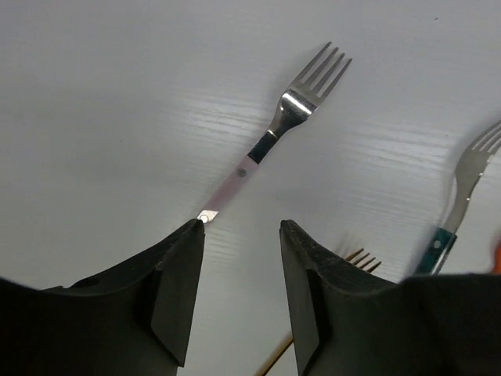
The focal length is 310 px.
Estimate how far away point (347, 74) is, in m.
0.214
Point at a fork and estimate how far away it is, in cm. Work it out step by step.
Location: (308, 89)
Endpoints: (203, 208), (341, 53)
Size in the image = √((341 − 203)² + (208 − 53)²) = 208 px
Real size ≈ 15.0 cm
Distance = focal length × real size / size in the image = 310 × 15.0 / 208 = 22.4 cm
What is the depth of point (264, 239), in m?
0.237
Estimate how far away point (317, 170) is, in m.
0.226
